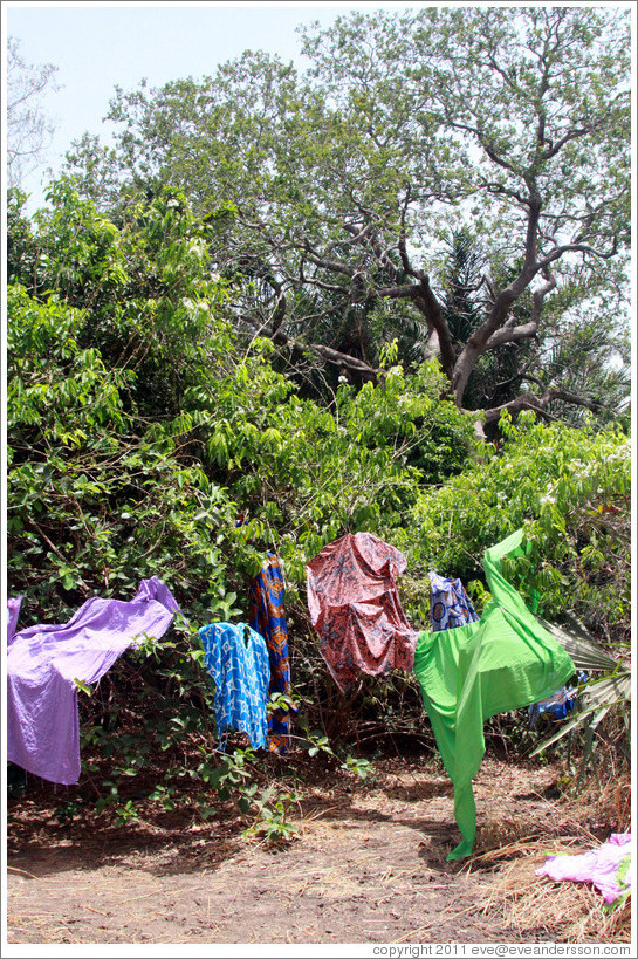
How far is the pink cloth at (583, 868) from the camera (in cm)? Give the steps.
Edges: (536, 874), (631, 840)
Actual size ≈ 41.3 cm
Size in pixels = √((631 - 536)² + (874 - 840)²) = 101 px
Focal length ≈ 840 px
Depth = focal length · actual size / size in pixels = 840 · 41.3 / 101 = 343.5 cm
